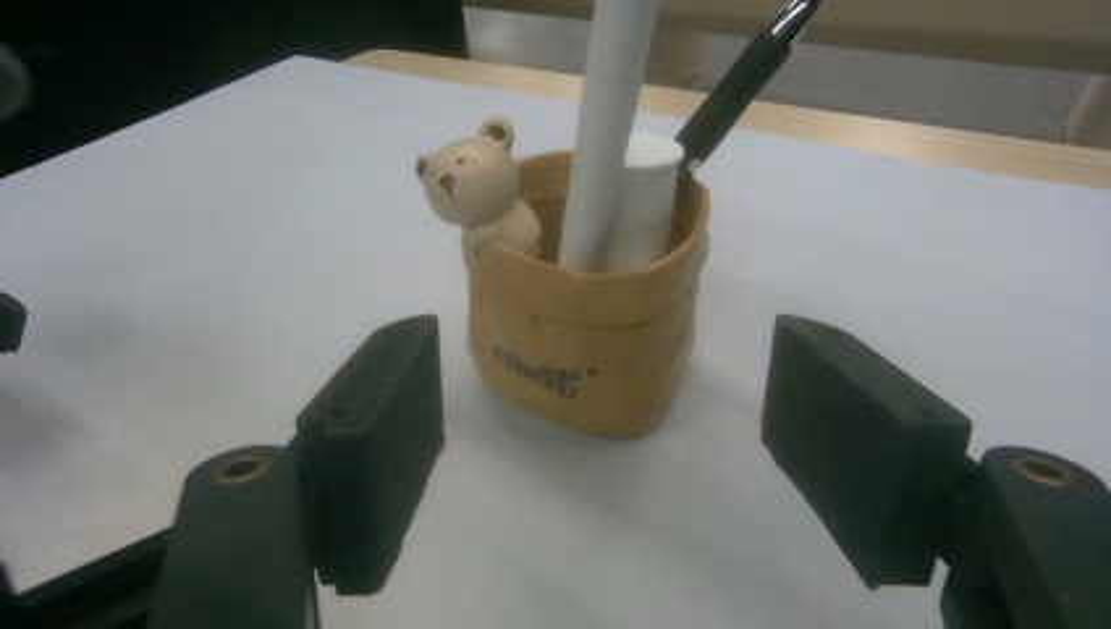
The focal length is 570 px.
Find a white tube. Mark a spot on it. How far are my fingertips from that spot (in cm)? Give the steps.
Where the fingertips would meet: pixel (599, 358), depth ≈ 11.2 cm
White tube: pixel (622, 24), depth ≈ 11.8 cm
Forward = object depth − fingertip depth = 11.8 − 11.2 = 0.6 cm
Right of the fingertips ≈ 0.5 cm
Down from the fingertips ≈ -6.9 cm
Straight-line distance = √(forward² + right² + down²) = √(0.6² + 0.5² + (-6.9)²) = 6.9 cm
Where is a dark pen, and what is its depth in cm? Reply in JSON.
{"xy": [703, 132], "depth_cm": 17.0}
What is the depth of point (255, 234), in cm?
32.9
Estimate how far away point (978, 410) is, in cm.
20.3
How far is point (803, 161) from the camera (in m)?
0.341
